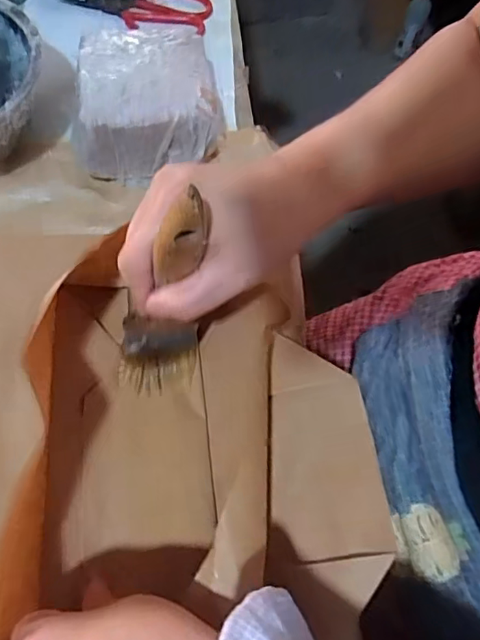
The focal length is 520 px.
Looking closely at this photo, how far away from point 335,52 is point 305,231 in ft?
5.266

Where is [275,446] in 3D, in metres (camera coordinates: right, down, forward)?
(0.019, 0.075, 0.322)

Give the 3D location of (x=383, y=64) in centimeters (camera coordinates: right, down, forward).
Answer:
(46.5, -85.5, 174.7)

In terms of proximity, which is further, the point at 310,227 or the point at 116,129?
the point at 116,129

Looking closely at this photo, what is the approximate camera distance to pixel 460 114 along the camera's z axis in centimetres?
31.6

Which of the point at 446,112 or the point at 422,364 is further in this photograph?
the point at 422,364

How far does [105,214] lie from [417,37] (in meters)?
1.508

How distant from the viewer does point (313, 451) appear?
12.67 inches

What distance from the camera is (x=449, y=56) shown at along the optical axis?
32.7 cm

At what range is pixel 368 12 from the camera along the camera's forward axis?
1676mm

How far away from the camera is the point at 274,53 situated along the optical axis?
5.188ft

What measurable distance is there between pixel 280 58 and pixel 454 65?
4.701 ft

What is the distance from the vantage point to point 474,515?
0.990ft

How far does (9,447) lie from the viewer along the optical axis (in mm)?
301

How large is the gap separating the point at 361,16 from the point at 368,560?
5.901 ft

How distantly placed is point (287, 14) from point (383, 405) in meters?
1.629

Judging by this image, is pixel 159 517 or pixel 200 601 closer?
pixel 200 601

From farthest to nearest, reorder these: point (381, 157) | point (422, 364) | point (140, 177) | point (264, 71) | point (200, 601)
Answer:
1. point (264, 71)
2. point (140, 177)
3. point (422, 364)
4. point (381, 157)
5. point (200, 601)

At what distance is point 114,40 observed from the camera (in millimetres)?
456

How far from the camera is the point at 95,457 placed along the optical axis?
1.029ft

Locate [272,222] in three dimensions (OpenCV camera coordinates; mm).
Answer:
(15, -49, 258)

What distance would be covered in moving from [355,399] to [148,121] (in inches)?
10.06

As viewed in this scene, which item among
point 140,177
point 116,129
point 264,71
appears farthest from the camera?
point 264,71
